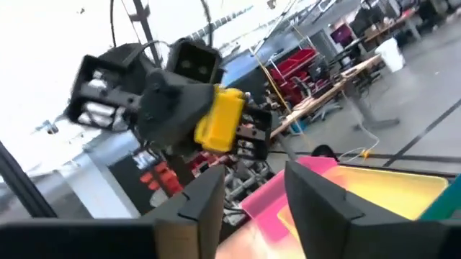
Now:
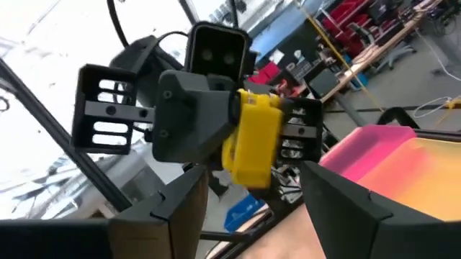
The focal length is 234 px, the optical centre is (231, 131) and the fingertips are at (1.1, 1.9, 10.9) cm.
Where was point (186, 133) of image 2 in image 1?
[166, 117]
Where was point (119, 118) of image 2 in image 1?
[110, 100]
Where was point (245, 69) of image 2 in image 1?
[214, 79]
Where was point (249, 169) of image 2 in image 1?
[219, 138]
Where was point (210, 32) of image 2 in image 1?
[191, 47]
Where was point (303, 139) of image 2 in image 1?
[255, 141]
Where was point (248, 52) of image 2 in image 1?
[217, 69]
